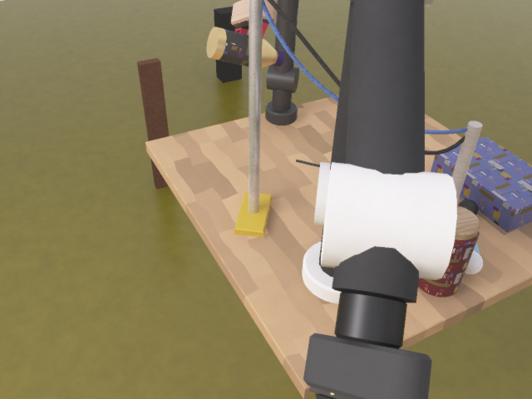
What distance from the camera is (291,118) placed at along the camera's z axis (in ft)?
4.283

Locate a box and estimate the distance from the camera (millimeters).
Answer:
[494, 183], 1042 millimeters

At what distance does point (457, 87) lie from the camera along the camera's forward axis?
3.289 meters

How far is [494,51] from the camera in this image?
12.382ft

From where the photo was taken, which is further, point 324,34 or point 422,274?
point 324,34

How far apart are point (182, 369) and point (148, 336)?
0.601ft

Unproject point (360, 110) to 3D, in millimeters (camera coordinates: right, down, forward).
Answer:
(91, -86, 491)

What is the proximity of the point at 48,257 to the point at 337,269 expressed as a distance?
1833 mm

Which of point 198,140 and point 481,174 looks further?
point 198,140

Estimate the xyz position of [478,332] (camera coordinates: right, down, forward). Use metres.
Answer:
(0.745, 0.465, 1.796)

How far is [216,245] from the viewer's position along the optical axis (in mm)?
964

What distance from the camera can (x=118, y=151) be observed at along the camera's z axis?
262.8 cm

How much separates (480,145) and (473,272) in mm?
372

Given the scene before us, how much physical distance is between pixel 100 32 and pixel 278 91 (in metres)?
3.088

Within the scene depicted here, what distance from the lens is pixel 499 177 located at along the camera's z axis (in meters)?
1.058

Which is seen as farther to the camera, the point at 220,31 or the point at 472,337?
the point at 472,337

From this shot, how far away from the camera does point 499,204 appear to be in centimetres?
100.9

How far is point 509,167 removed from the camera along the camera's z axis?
1.087 meters
